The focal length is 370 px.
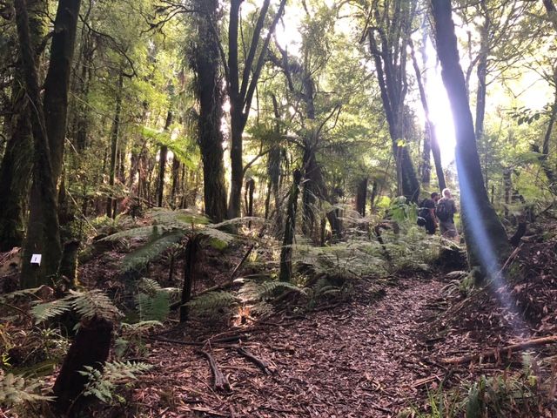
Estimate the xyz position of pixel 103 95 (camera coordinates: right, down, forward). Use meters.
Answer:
(-4.37, -2.83, 9.22)

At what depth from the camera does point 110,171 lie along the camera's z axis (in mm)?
11773

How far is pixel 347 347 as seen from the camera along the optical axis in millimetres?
3795

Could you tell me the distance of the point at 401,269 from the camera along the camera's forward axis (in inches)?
280

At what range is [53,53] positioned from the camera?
4988mm

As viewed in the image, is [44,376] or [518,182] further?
[518,182]

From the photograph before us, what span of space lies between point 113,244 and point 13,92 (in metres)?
3.71

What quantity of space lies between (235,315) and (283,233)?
5.51 feet

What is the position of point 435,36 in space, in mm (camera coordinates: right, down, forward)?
(2367, -2603, 5574)

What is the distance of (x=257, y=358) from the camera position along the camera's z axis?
345cm

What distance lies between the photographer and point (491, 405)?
2.19m

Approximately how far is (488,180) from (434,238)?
637 centimetres

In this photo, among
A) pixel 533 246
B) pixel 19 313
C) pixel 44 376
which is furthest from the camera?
pixel 533 246

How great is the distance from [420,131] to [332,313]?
52.3ft

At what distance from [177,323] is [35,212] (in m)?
2.34

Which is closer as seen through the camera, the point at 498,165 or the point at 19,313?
the point at 19,313

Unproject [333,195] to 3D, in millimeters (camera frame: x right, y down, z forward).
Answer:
(1588, -388, 10633)

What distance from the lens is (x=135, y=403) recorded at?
2.44 m

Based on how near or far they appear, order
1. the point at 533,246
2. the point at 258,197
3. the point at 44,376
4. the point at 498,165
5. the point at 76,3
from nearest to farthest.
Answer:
the point at 44,376 < the point at 533,246 < the point at 76,3 < the point at 498,165 < the point at 258,197

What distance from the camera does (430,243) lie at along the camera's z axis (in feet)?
23.9

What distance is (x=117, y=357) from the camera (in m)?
2.95

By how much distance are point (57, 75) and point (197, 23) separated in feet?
15.2

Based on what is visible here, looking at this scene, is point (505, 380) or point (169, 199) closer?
point (505, 380)
